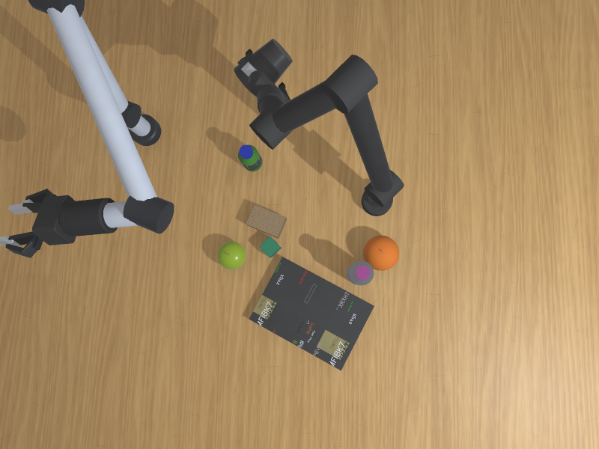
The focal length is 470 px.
- Report the depth value at the cube near x=270, y=247.
- 108.7 centimetres.
- Please report the distance between the lens and the cup near x=267, y=63.
- 92.8 centimetres.
- How far do you reckon the cube near x=270, y=247 is from the bottle near x=250, y=158?
- 21.0 centimetres.
